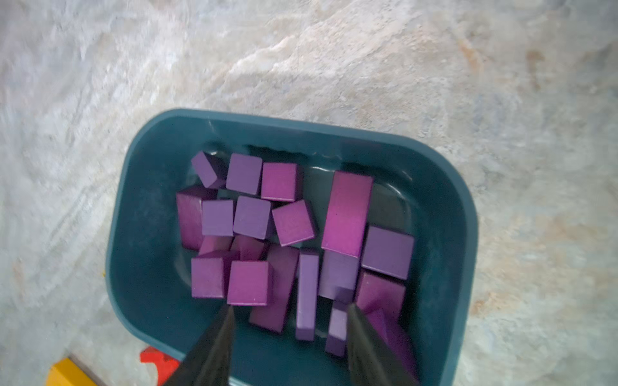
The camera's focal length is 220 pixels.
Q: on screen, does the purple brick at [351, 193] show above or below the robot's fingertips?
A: above
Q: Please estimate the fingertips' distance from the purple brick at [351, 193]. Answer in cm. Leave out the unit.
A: 8.0
